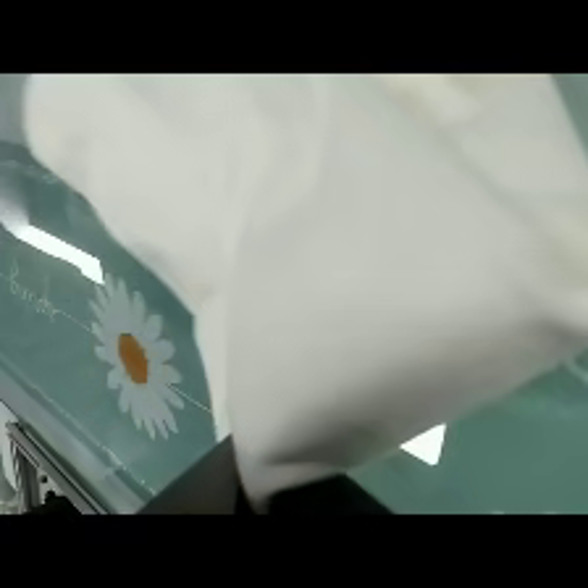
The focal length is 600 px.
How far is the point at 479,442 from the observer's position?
9.55 inches

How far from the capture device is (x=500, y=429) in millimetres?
233

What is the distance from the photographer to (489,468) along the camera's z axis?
24.2cm

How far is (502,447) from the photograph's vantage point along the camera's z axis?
0.235 m

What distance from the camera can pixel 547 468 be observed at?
8.76 inches

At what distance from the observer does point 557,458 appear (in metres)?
0.218

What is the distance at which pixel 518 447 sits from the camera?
22.9 centimetres

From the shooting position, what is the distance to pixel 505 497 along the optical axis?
239 mm
